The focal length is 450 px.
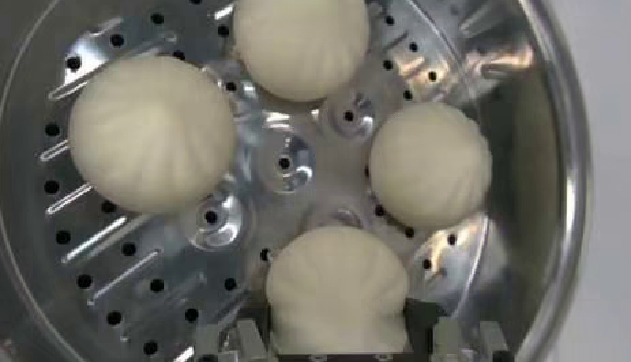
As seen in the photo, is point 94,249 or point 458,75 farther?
point 458,75

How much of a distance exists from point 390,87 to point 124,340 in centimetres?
20.6

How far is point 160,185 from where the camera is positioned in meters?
0.196

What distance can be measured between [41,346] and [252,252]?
0.105m

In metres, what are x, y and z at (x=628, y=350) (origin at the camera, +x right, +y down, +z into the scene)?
(0.293, 0.158, 0.403)

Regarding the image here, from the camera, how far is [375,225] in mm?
265

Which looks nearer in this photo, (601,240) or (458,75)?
(458,75)

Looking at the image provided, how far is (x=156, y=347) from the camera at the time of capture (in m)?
0.220

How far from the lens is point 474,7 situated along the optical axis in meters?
0.274

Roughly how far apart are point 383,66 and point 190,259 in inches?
6.54

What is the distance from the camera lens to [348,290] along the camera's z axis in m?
0.211

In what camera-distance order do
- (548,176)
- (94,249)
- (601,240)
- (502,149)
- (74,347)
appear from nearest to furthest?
(74,347) < (94,249) < (548,176) < (502,149) < (601,240)

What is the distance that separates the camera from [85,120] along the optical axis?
19.0 centimetres

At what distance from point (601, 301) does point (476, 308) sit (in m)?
0.259

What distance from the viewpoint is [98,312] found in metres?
0.212

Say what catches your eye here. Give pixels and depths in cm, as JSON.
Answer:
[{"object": "others", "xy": [151, 132], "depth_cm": 18.9}]

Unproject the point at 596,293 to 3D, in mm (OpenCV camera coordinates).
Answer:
(281, 112, 437)

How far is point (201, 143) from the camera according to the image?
20.3cm
